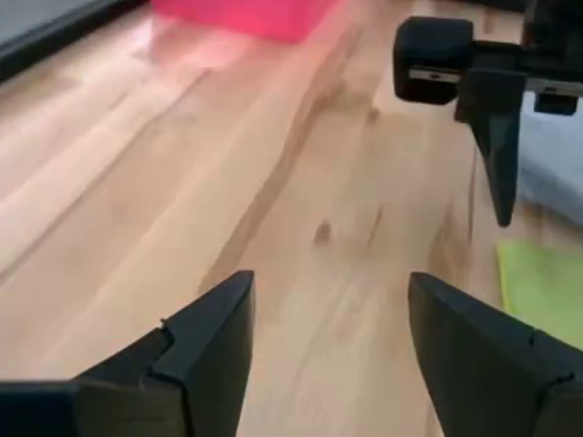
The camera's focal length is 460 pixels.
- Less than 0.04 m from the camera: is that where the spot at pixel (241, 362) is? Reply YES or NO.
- NO
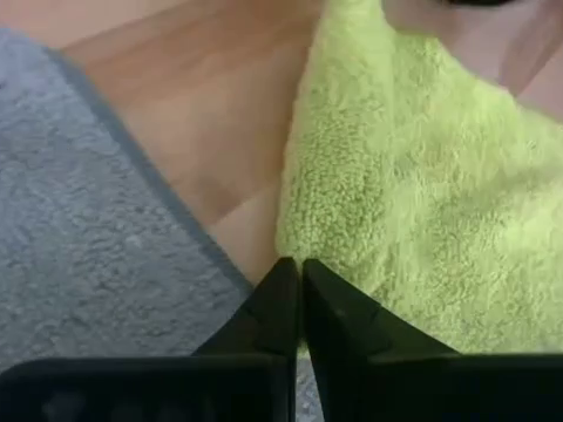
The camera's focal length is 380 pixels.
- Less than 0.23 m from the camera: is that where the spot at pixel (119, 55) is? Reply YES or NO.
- YES
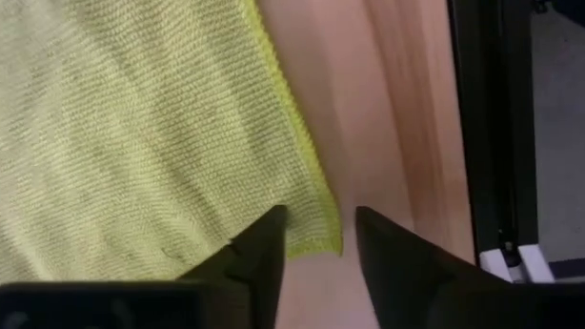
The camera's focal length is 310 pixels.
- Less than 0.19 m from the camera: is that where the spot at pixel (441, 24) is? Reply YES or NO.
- YES
